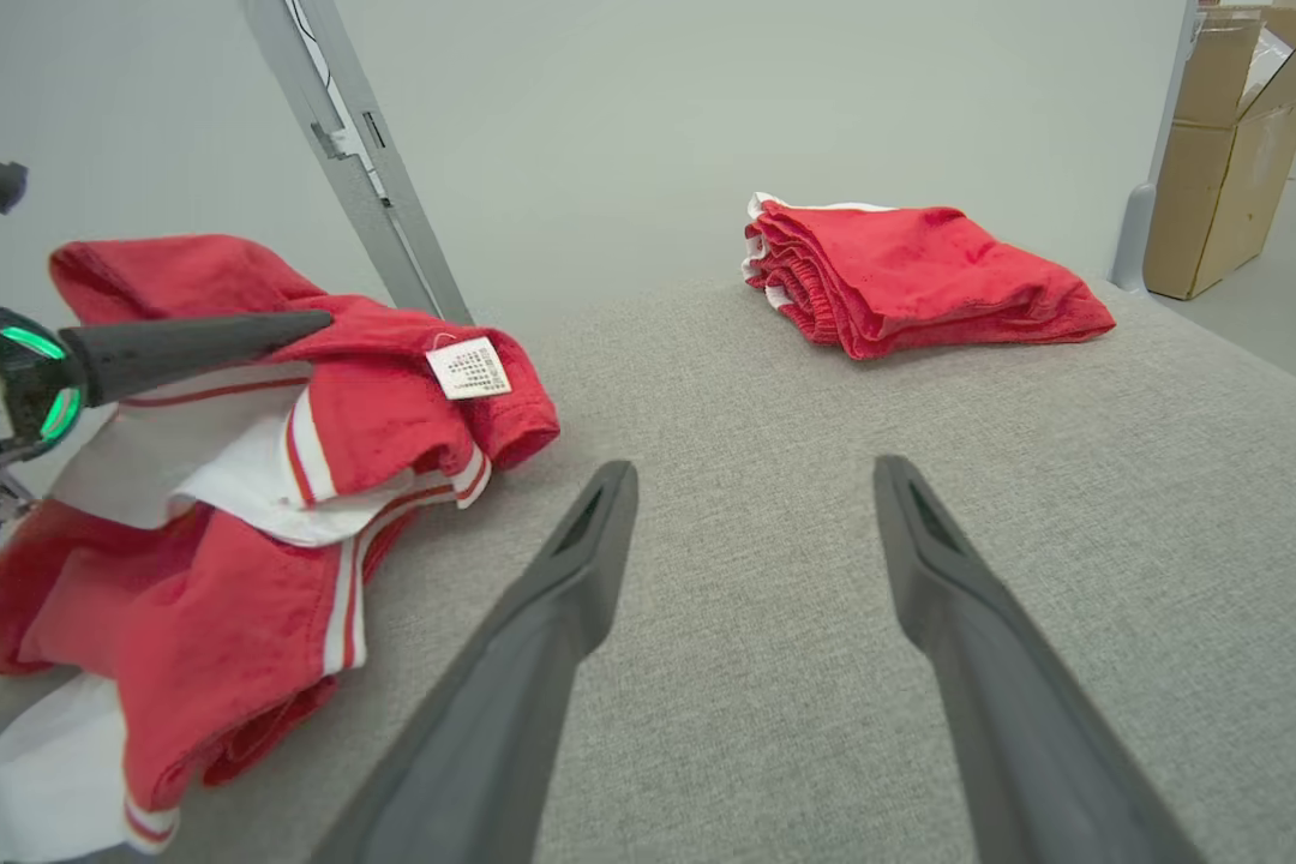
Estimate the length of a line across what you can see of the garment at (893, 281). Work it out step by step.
Actual size ~ 21.5 cm
Opposite edges: (743, 270), (1095, 298)
Apparent size = sqrt((1095 - 743)**2 + (298 - 270)**2) = 353 px
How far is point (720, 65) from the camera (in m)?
0.65
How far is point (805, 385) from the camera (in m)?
0.31
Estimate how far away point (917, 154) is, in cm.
75.1
